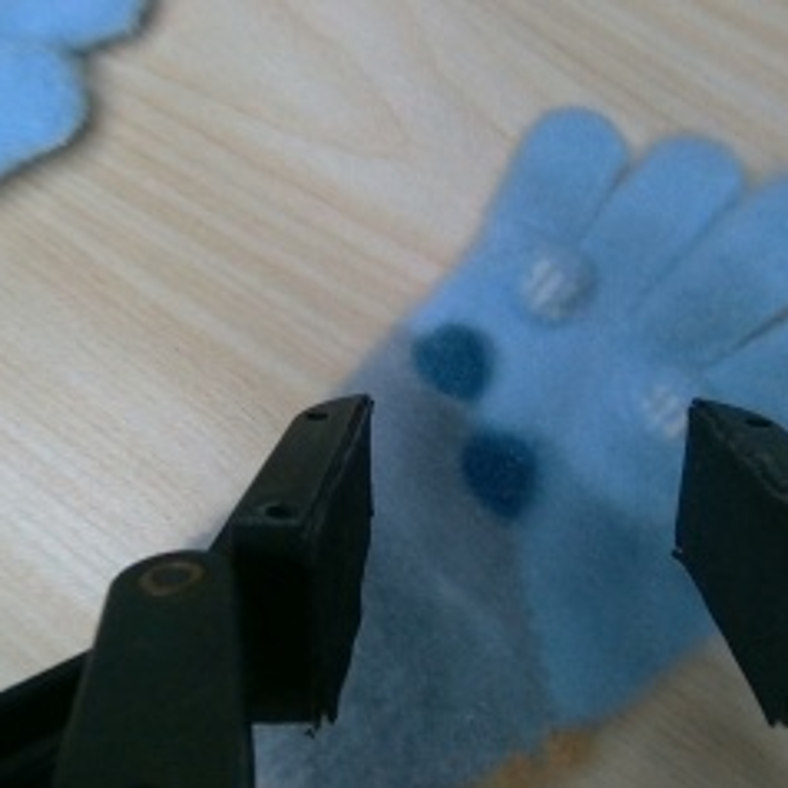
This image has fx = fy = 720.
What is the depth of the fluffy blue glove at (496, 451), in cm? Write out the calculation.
Actual span ≈ 6.6 cm
Opposite edges: (371, 361), (696, 595)
Span in the image = sqrt((696 - 371)^2 + (595 - 361)^2) = 400 px
Distance = focal length * actual span / span in the image = 720 * 6.6 / 400 = 11.9 cm
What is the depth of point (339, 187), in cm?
13.6
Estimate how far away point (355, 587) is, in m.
0.088
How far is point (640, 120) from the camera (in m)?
0.134
